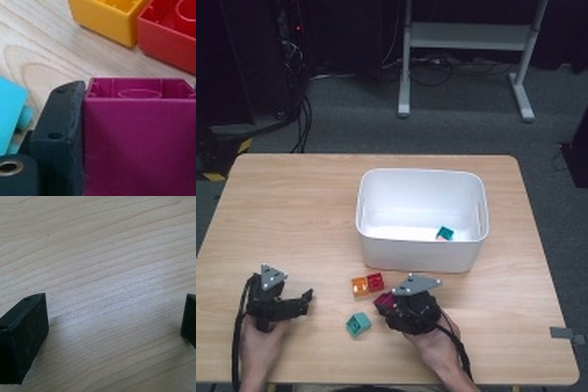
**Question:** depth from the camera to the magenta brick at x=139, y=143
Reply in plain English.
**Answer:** Its depth is about 8.7cm.

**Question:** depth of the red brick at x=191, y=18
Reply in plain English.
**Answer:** Its depth is about 13.8cm.

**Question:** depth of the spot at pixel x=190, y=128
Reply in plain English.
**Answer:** Its depth is about 8.6cm.

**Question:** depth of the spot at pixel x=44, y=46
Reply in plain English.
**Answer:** Its depth is about 16.0cm.

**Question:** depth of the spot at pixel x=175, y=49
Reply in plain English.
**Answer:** Its depth is about 13.1cm.

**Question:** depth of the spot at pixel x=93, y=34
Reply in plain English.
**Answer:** Its depth is about 15.9cm.

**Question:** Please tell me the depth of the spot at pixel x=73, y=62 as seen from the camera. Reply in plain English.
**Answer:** That's 15.3cm.

